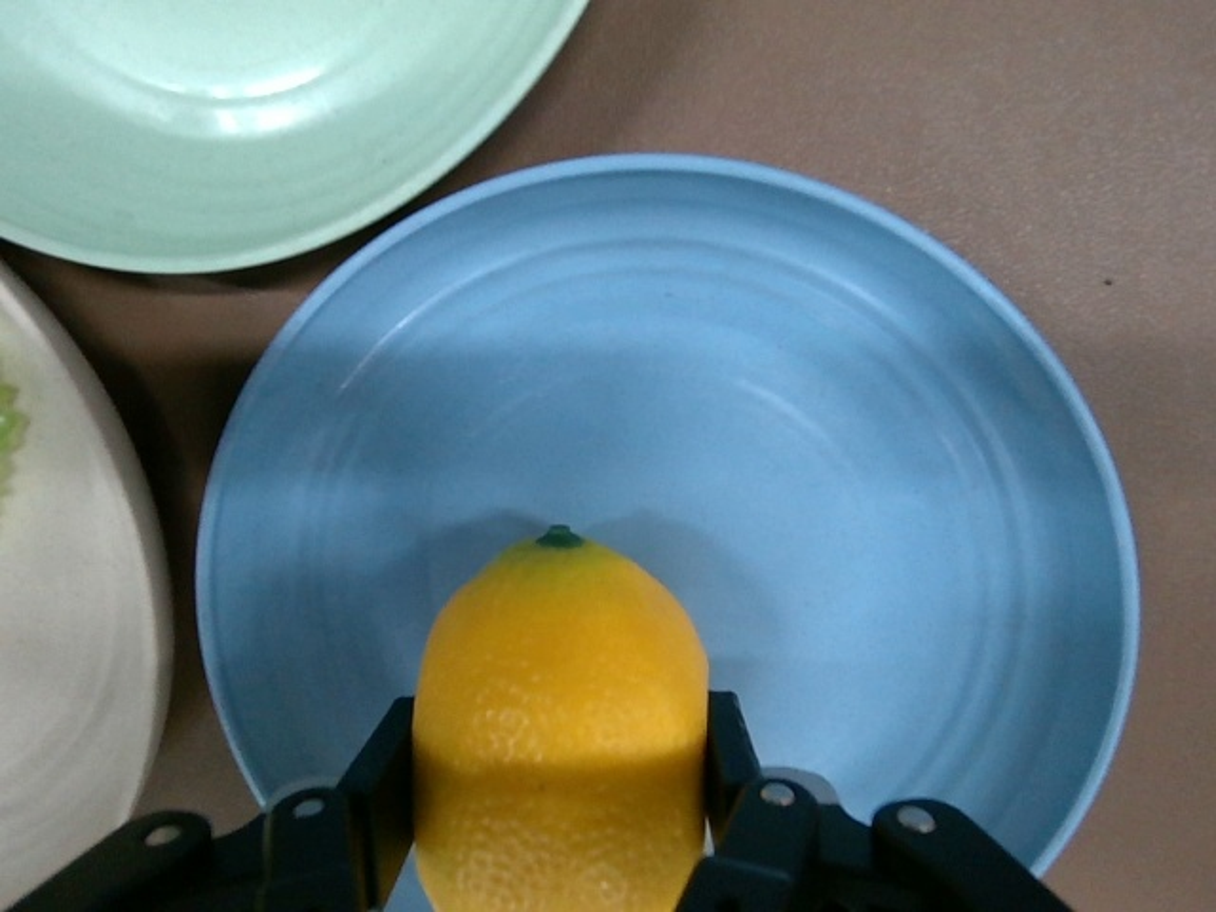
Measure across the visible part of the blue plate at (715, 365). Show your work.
True size ≈ 18.0 cm
Edges: (219, 454), (1131, 538)
Size in pixels = √((1131 - 219)² + (538 - 454)²) = 916 px
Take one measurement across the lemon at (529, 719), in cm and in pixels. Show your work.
True size ≈ 5.2 cm
Edges: (415, 719), (705, 719)
Size in pixels = 705 - 415 = 290 px
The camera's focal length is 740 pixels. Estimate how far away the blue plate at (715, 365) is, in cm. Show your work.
Distance = focal length × true size / size in pixels = 740 × 18.0 / 916 = 14.5 cm
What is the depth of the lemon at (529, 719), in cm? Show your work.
Distance = focal length × true size / size in pixels = 740 × 5.2 / 290 = 13.3 cm
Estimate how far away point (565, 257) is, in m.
0.145
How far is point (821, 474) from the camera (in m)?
0.155
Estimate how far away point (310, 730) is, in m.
0.168
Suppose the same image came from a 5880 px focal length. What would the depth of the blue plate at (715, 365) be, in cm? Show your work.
Distance = focal length × true size / size in pixels = 5880 × 18.0 / 916 = 115.5 cm
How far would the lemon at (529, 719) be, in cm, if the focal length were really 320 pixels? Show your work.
Distance = focal length × true size / size in pixels = 320 × 5.2 / 290 = 5.7 cm
